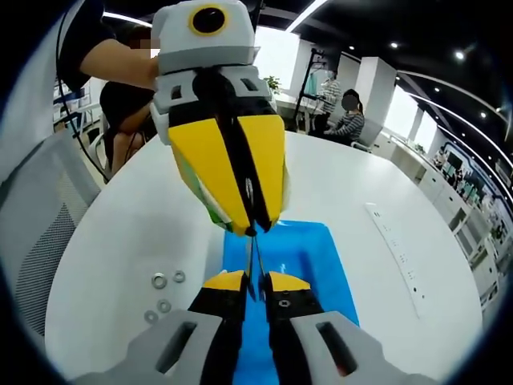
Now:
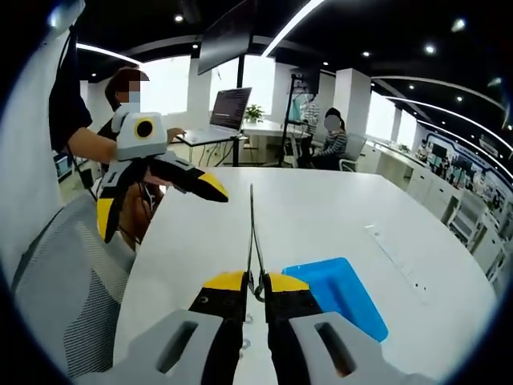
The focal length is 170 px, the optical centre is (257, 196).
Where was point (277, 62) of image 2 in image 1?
[302, 39]
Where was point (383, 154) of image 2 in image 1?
[398, 147]
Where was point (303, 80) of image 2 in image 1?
[323, 56]
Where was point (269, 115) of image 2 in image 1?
[288, 90]
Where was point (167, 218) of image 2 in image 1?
[143, 161]
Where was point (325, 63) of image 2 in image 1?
[351, 48]
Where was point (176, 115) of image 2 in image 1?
hidden
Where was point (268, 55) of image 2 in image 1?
[293, 31]
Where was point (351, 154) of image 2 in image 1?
[365, 140]
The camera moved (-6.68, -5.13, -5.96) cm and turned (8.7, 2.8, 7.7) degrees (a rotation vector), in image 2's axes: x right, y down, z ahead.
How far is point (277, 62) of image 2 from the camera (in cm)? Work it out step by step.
Same point in image 1: (302, 39)
Lens distortion: too large to triangulate
Estimated depth ≈ 335.0 cm
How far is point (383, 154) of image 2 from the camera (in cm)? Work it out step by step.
Same point in image 1: (398, 147)
Lens distortion: too large to triangulate
Estimated depth ≈ 224.5 cm
